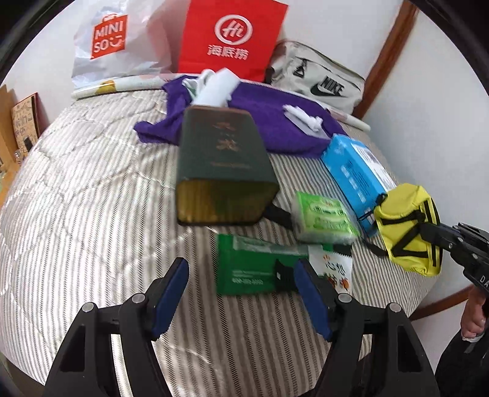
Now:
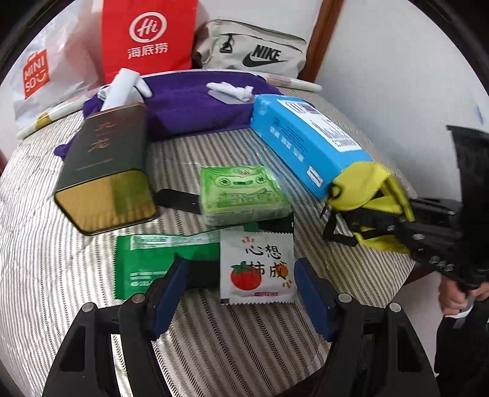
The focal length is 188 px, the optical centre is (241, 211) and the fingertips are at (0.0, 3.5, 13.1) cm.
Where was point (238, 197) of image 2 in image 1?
[327, 223]
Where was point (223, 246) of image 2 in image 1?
[311, 259]
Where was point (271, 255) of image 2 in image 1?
[340, 271]
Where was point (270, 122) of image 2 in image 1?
[343, 162]
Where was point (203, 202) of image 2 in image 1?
[301, 221]
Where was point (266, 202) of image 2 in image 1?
[344, 231]
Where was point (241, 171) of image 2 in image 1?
[327, 201]
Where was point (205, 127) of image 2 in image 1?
[289, 149]
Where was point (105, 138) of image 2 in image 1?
[232, 140]
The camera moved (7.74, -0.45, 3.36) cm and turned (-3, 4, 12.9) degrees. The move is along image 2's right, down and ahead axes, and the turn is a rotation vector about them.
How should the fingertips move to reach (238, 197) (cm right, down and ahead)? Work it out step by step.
Same point in image 1: (327, 223)
Lens distortion: too large to triangulate
Depth ≈ 15.0 cm
Right of the camera = (x − centre x) × depth / focal length = (238 − 241) × 15.0 / 188 = -0.2 cm
Down from the camera = (y − centre y) × depth / focal length = (197 − 211) × 15.0 / 188 = -1.1 cm
Offset = (right, down, depth) − fingertips = (-0.2, -1.1, 15.0) − (0.0, 3.5, 13.1) = (-0.2, -4.6, 1.9) cm
Would the fingertips close on that exact spot? no
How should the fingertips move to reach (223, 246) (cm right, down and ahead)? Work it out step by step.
Same point in image 1: (311, 259)
Lens distortion: too large to triangulate
Depth ≈ 14.4 cm
Right of the camera = (x − centre x) × depth / focal length = (223 − 241) × 14.4 / 188 = -1.4 cm
Down from the camera = (y − centre y) × depth / focal length = (246 − 211) × 14.4 / 188 = 2.7 cm
Offset = (right, down, depth) − fingertips = (-1.4, 2.7, 14.4) − (0.0, 3.5, 13.1) = (-1.4, -0.8, 1.3) cm
Would the fingertips close on that exact spot? no
